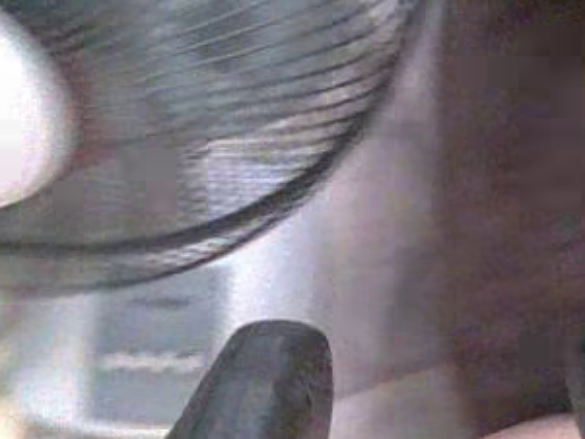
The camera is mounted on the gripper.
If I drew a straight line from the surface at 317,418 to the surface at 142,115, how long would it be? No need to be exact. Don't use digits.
twenty centimetres

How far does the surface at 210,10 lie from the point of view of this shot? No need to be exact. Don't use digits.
twenty-six centimetres

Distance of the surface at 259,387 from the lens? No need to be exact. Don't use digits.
eight centimetres

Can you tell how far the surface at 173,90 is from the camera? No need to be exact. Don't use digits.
twenty-seven centimetres

